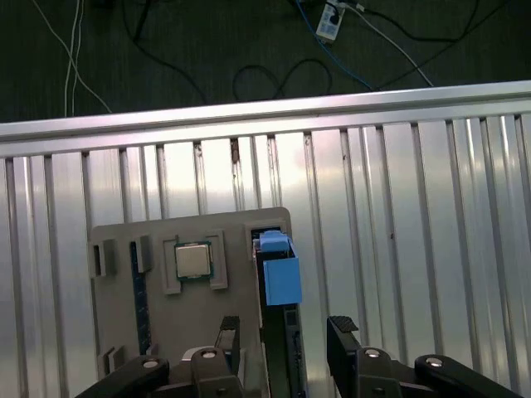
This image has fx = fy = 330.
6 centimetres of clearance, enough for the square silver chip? yep
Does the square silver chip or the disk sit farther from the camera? Looking at the square silver chip and the disk, the one further back is the square silver chip.
